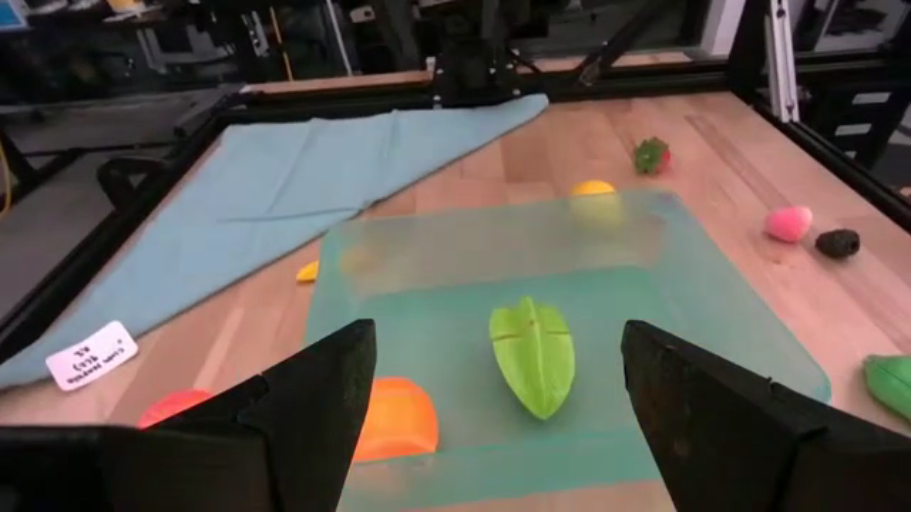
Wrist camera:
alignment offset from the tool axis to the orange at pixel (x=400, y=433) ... Left by 0.04 m and down by 0.10 m.
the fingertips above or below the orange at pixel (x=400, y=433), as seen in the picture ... Above.
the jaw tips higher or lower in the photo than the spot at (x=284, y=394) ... Higher.
